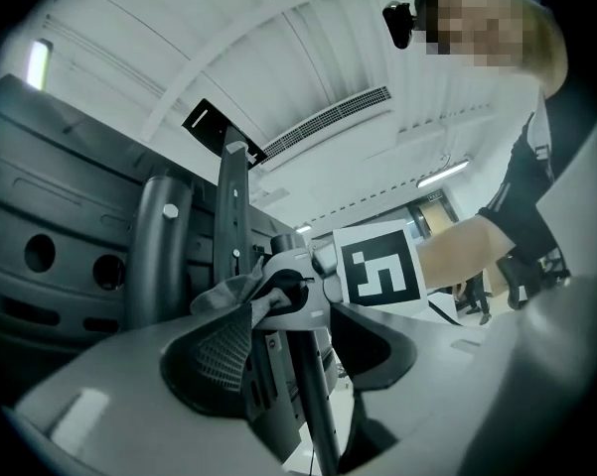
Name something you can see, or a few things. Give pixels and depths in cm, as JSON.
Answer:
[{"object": "cloth", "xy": [227, 297], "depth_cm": 15.4}]

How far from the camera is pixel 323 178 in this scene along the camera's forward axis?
71.49 inches

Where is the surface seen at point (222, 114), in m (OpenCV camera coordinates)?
(-0.192, -0.315, 0.287)

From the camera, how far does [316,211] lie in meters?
3.36

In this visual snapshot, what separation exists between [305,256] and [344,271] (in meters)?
0.06

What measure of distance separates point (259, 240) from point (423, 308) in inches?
15.68

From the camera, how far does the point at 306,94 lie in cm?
104.3

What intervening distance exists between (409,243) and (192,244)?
8.54 inches

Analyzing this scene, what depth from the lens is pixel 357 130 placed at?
119.4cm

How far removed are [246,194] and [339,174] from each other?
1.79 metres

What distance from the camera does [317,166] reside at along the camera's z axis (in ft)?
5.17

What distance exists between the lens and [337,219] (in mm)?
3655

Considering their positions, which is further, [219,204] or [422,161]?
[422,161]

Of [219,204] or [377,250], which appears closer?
[377,250]

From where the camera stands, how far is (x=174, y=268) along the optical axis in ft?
0.30

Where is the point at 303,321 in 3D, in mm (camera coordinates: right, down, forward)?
(6, 89, 147)

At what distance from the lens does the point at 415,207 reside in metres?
3.08

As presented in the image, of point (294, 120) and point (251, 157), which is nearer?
point (251, 157)
